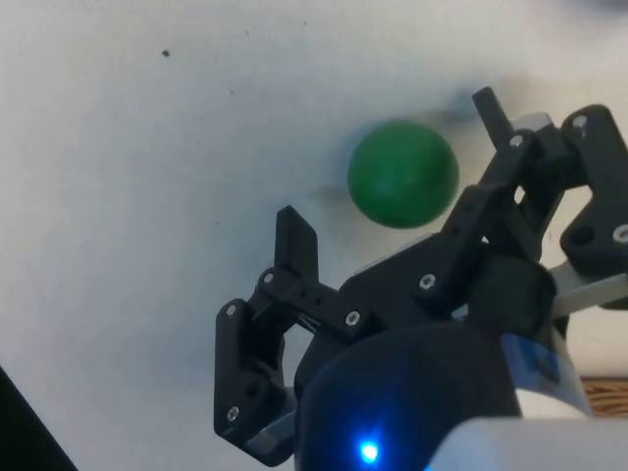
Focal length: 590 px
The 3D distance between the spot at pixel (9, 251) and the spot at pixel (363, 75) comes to 8.4 inches.
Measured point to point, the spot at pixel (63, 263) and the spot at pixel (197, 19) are 6.4 inches apart.
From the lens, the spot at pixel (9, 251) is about 12.7 inches away.
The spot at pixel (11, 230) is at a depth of 12.2 inches.
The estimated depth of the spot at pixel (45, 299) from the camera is 13.5 inches.
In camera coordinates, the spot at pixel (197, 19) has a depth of 9.0 inches.
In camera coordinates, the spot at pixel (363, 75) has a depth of 9.4 inches.
